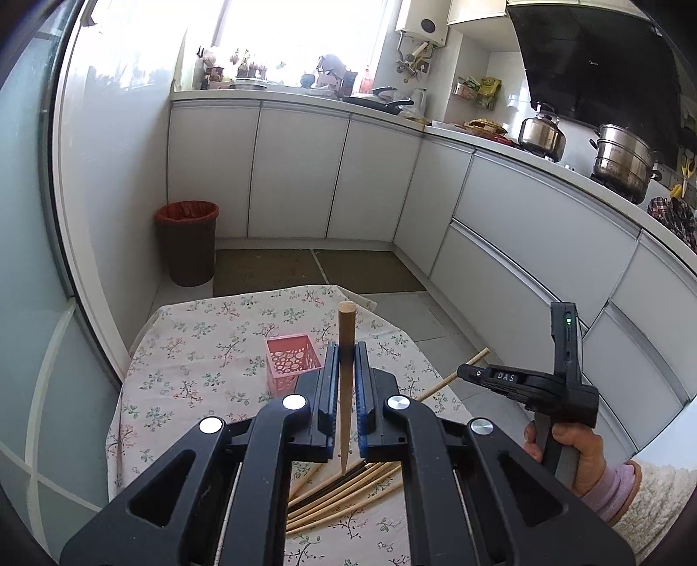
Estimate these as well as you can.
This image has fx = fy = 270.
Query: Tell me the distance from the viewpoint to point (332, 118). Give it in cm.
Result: 102.5 centimetres.
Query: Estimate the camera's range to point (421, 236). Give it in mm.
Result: 1298 millimetres.
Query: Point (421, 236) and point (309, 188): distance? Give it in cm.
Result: 59.5 centimetres.
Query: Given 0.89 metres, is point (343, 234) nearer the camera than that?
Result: No.
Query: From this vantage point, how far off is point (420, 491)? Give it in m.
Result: 0.045 metres.
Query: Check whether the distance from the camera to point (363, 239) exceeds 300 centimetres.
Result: No.
